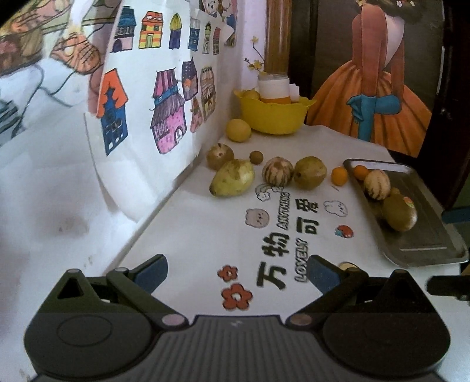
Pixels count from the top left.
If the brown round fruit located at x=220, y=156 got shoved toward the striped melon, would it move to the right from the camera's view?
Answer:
yes
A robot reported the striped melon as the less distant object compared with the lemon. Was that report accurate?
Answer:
yes
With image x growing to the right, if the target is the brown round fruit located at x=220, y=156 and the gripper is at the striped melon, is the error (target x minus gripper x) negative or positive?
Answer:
negative
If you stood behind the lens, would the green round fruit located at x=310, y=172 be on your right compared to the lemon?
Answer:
yes
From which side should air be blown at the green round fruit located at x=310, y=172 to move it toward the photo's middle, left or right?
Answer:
right
